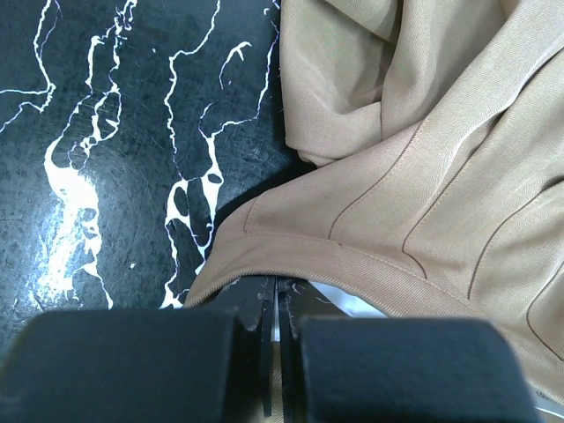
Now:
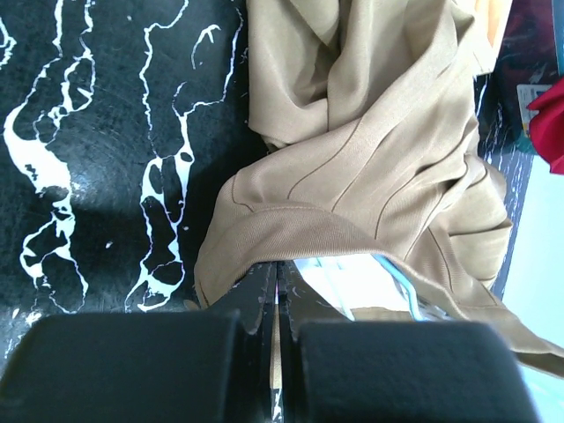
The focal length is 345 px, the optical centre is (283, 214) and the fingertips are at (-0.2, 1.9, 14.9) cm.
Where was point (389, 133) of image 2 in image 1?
[485, 136]
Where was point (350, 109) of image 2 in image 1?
[408, 110]
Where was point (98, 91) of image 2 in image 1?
[123, 120]
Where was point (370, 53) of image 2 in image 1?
[437, 36]
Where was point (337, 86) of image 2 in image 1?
[392, 85]
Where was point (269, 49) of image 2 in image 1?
[302, 55]
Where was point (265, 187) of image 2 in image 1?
[294, 212]
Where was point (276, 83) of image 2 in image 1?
[309, 90]
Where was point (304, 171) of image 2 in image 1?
[349, 189]
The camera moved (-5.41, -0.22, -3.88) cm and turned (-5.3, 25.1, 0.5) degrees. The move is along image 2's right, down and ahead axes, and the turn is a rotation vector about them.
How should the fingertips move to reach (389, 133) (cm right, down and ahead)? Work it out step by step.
Same point in image 1: (485, 136)
Lens distortion: small
With the camera's turn undone = (485, 136) rotated by (5.3, -25.1, -0.5) degrees = (316, 113)
Parallax in x = 316 - 389 = -73 px
Pixels from centre = 316 - 283 = 33 px
Depth = (focal length * move right - pixels from centre * move ahead) / parallax = (345 * (-5.41) - 33 * (-3.88)) / (-73) = (-1866.45 - (-128.04)) / (-73) = -1738.41 / (-73) = 23.8 cm
Right of the camera = (x - centre x) * depth / focal length = (389 - 283) * 23.8 / 345 = 7.3 cm
Down from the camera = (y - centre y) * depth / focal length = (133 - 214) * 23.8 / 345 = -5.6 cm
From the fingertips = (right, down, depth) - fingertips = (7.3, -5.6, 23.8) - (-0.2, 1.9, 14.9) = (7.5, -7.5, 8.9) cm
Between the fingers? no
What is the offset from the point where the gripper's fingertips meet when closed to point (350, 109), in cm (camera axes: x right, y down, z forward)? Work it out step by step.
Same point in image 1: (408, 110)
Lens distortion: small
With the camera's turn undone = (408, 110) rotated by (5.3, -25.1, -0.5) degrees = (252, 80)
Parallax in x = 252 - 350 = -98 px
Pixels from centre = 252 - 283 = -31 px
Depth = (focal length * move right - pixels from centre * move ahead) / parallax = (345 * (-5.41) - (-31) * (-3.88)) / (-98) = (-1866.45 - 120.28) / (-98) = -1986.73 / (-98) = 20.3 cm
Right of the camera = (x - centre x) * depth / focal length = (350 - 283) * 20.3 / 345 = 3.9 cm
Down from the camera = (y - centre y) * depth / focal length = (109 - 214) * 20.3 / 345 = -6.2 cm
From the fingertips = (right, down, depth) - fingertips = (3.9, -6.2, 20.3) - (-0.2, 1.9, 14.9) = (4.1, -8.1, 5.4) cm
Between the fingers? no
